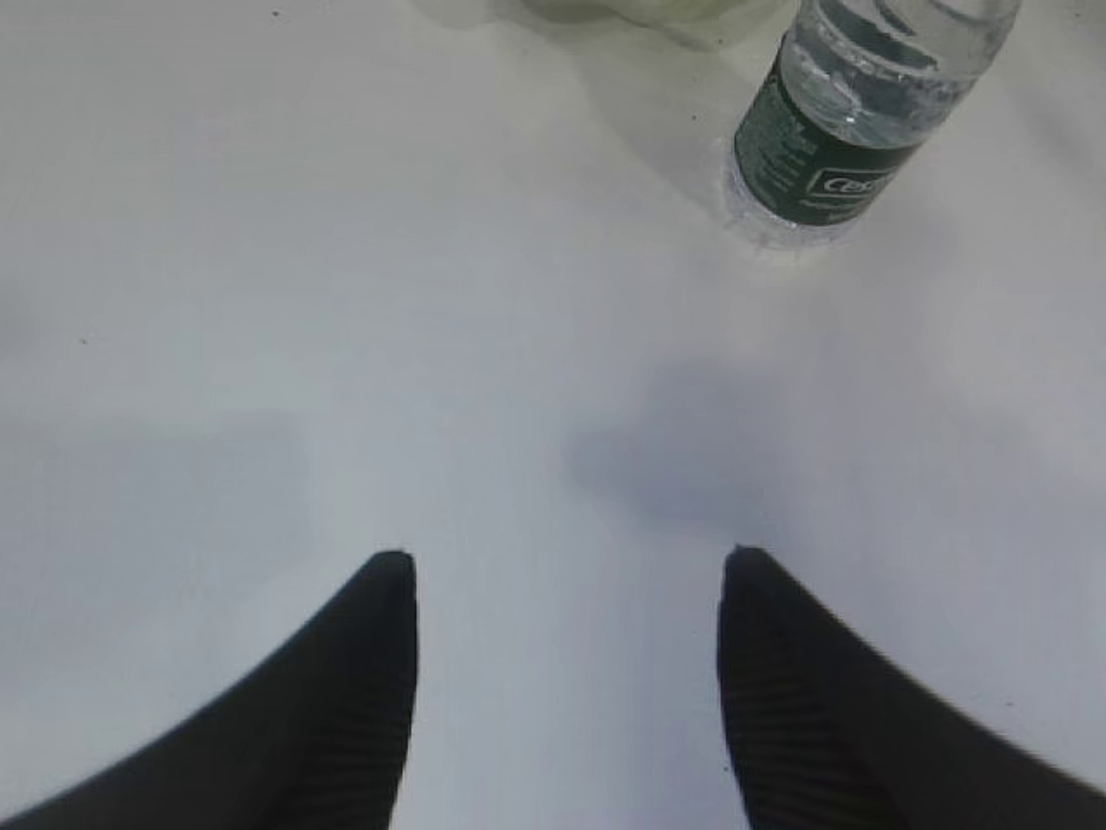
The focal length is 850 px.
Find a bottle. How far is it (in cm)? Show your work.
Pixel: (870, 73)
Edge pixels: (787, 37), (918, 146)
Size in the image = sqrt((918 - 787)**2 + (146 - 37)**2) = 170 px
Real size ~ 5.6 cm
Distance from the camera = focal length * real size / size in the image = 850 * 5.6 / 170 = 28.0 cm
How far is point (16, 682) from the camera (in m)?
0.285
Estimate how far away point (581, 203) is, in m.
0.356
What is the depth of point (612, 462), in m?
0.322
